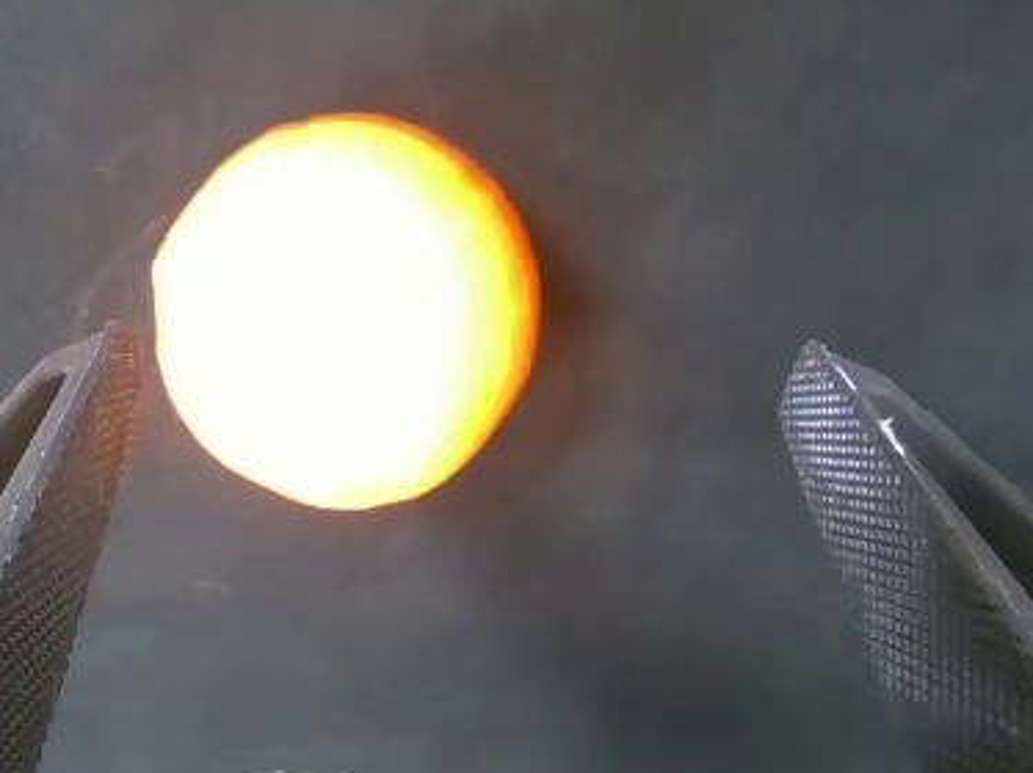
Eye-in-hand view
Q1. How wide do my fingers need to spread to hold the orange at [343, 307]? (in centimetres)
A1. From the image, the width of the orange at [343, 307] is estimated at 6.9 centimetres.

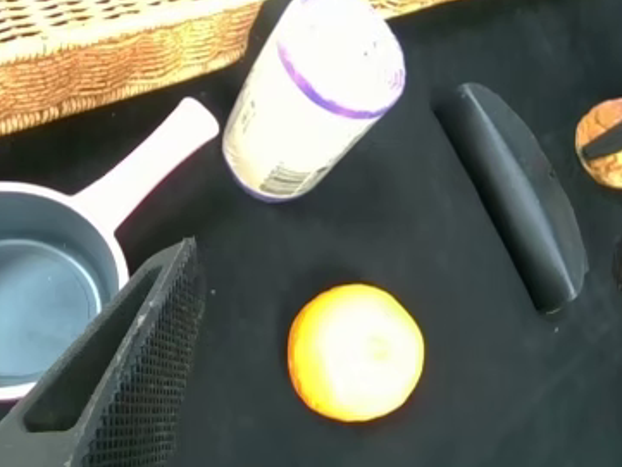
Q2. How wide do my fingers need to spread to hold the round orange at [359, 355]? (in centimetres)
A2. From the image, the width of the round orange at [359, 355] is estimated at 7.4 centimetres.

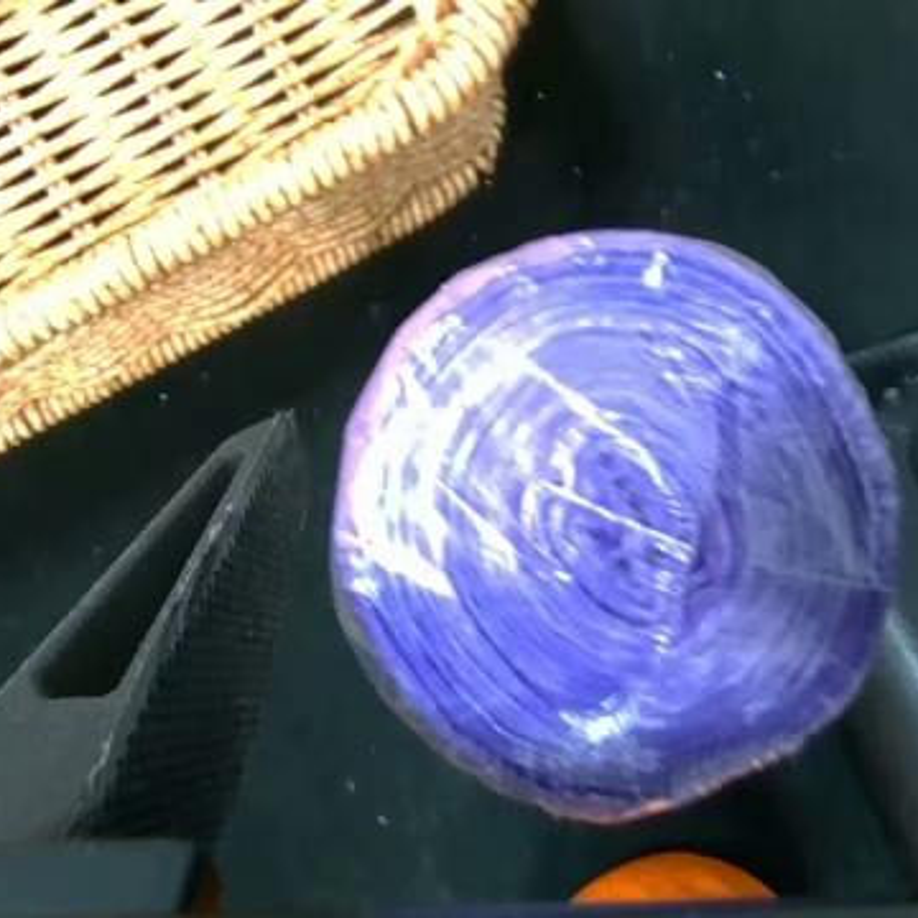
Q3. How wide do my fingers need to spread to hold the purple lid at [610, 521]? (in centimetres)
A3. From the image, the width of the purple lid at [610, 521] is estimated at 6.3 centimetres.

